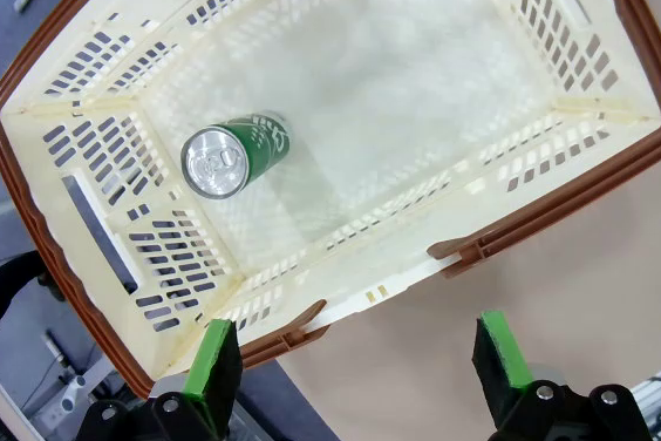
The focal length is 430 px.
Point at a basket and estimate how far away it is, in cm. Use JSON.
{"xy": [469, 74], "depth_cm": 36.5}
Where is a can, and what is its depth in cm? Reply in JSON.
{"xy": [224, 156], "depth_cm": 27.6}
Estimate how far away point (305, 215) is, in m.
0.420
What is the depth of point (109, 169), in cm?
33.0
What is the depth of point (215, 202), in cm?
42.9
